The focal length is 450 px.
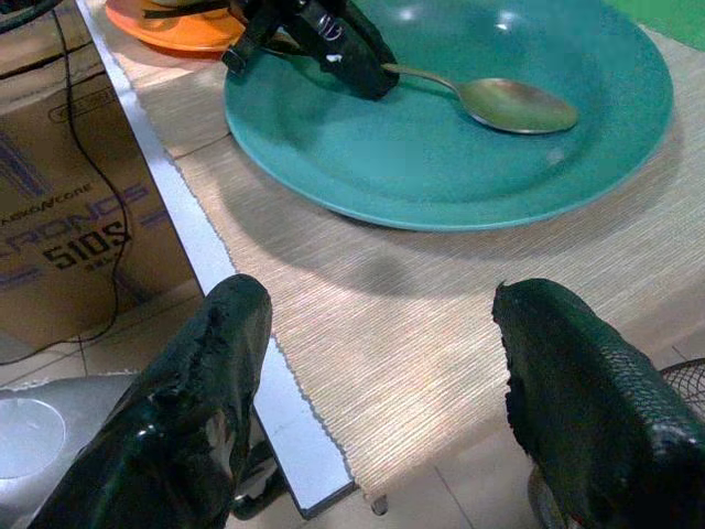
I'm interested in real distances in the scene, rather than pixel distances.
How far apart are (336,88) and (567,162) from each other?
5.47 inches

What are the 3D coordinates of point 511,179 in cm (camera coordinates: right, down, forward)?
(7.9, -4.0, 22.2)

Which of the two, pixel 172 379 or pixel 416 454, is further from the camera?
pixel 416 454

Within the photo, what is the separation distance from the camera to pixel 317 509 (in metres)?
0.158

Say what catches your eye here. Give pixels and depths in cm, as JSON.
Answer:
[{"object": "plate", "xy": [572, 165], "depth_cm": 21.1}]

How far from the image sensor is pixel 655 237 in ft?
0.657

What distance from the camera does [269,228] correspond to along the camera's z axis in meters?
0.224

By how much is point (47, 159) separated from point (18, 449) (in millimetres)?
505

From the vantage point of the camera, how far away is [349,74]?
0.253m

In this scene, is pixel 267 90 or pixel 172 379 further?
pixel 267 90

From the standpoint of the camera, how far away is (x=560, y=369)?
74 mm

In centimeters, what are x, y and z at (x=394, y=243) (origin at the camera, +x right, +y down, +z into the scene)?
(2.0, -0.8, 21.2)

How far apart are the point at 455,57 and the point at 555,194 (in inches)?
5.29

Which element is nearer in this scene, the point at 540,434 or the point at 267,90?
the point at 540,434

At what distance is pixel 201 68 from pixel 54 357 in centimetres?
85.5

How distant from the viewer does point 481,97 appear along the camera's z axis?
250 mm

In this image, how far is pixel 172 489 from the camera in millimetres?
61

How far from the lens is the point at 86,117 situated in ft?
2.157
